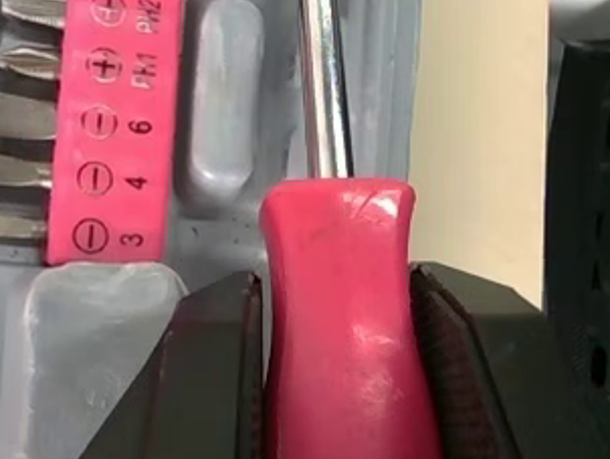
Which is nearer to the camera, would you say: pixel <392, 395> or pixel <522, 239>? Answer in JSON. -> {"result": "pixel <392, 395>"}
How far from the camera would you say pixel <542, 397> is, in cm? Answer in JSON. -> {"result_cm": 6.9}
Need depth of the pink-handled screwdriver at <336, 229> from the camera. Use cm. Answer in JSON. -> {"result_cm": 9.1}
